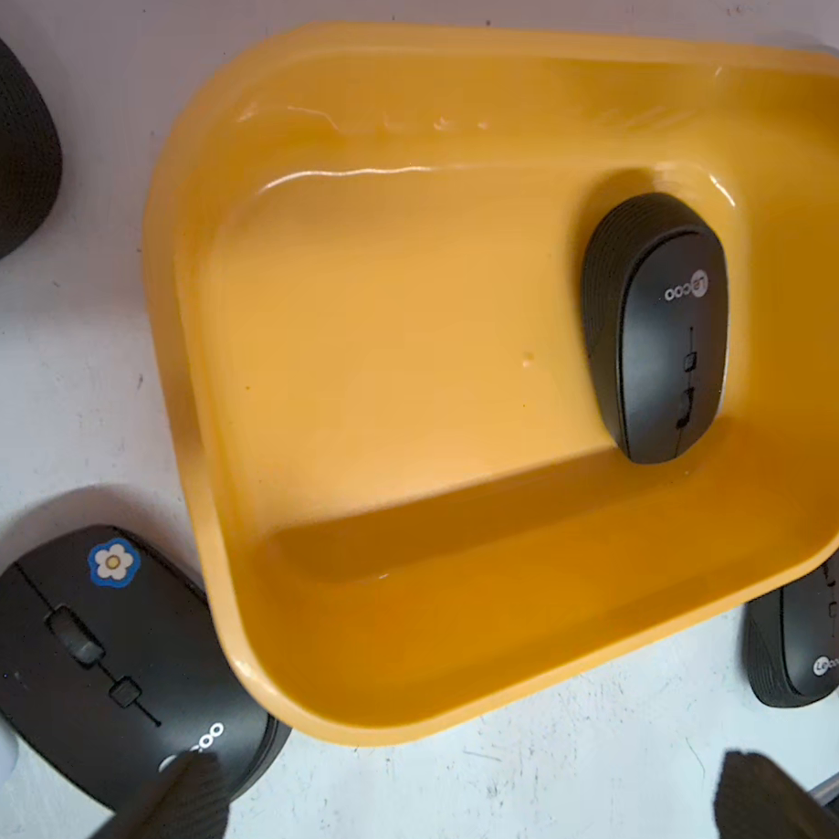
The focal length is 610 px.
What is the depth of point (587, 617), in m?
0.207
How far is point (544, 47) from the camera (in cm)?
14.8
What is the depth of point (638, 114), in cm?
20.3
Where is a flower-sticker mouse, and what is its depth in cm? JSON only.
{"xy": [116, 643], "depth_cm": 16.8}
